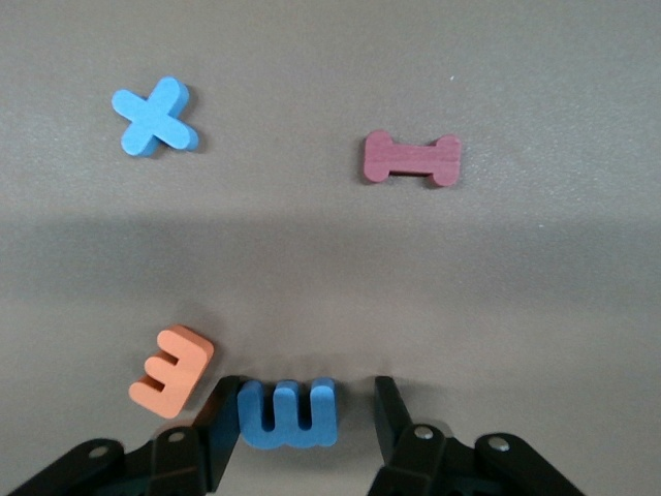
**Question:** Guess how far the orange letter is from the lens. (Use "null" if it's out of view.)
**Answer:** 5.8 inches.

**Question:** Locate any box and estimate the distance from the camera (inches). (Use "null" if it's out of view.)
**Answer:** null

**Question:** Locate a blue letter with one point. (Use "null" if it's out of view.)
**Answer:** x=288, y=412

